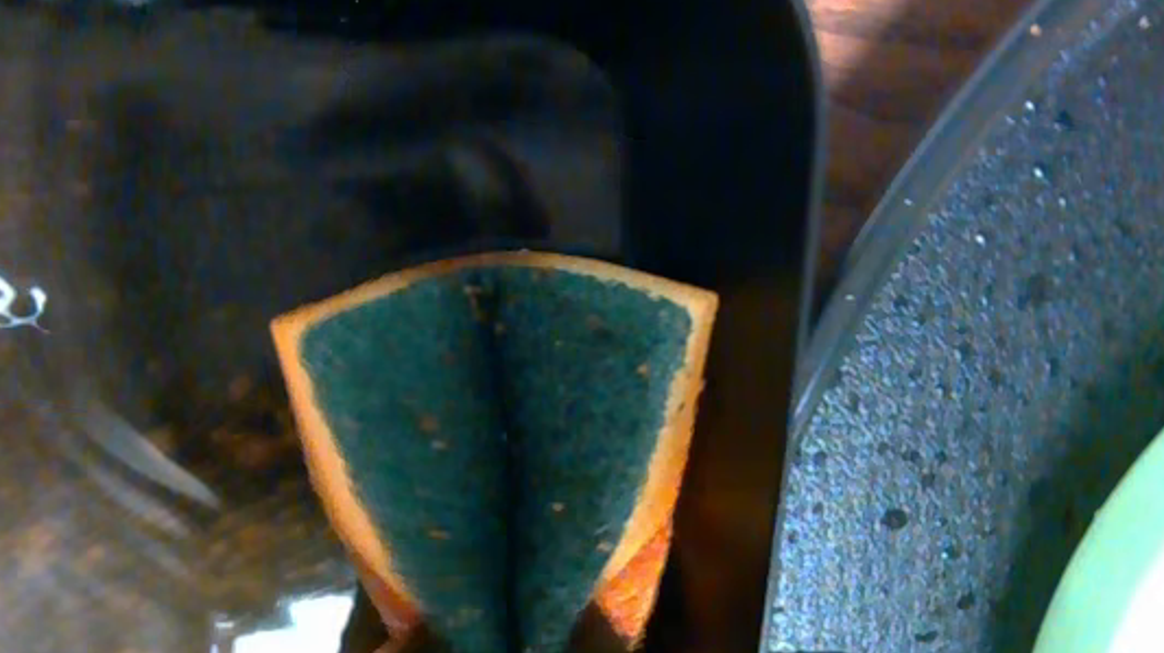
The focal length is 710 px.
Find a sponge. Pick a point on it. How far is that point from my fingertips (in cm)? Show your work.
Where the fingertips would meet: at (506, 626), depth ~ 9.5 cm
Sponge: at (494, 372), depth ~ 7.9 cm
Forward = object depth - fingertip depth = 7.9 - 9.5 = -1.6 cm
Right of the fingertips ~ -0.1 cm
Down from the fingertips ~ -3.4 cm
Distance = sqrt(forward**2 + right**2 + down**2) = sqrt((-1.6)**2 + (-0.1)**2 + (-3.4)**2) = 3.8 cm
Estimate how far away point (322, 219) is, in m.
0.101
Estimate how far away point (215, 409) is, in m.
0.104
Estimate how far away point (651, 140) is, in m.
0.102
